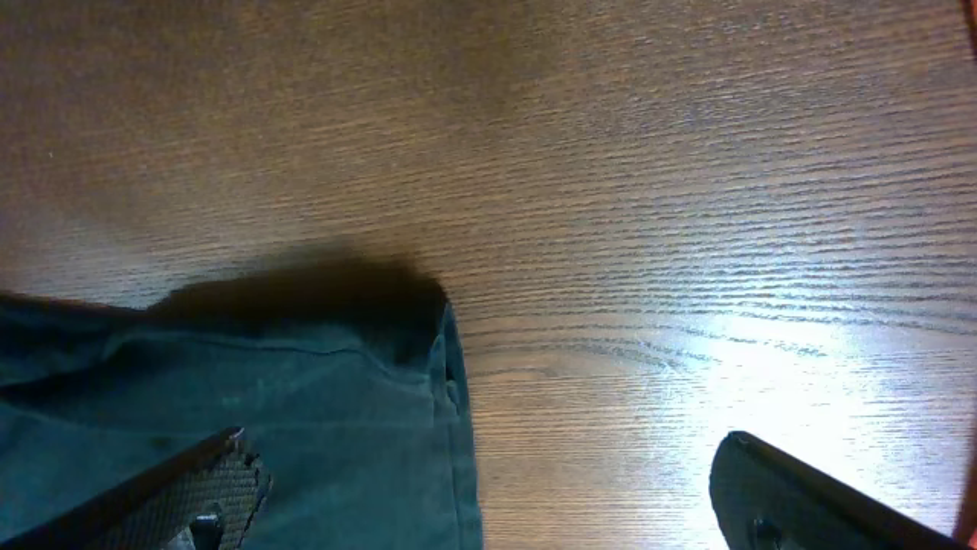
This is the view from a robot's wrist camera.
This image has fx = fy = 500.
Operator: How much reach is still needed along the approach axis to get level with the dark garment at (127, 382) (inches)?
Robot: 4.3
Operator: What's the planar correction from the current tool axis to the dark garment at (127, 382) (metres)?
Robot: left: 0.164 and down: 0.068
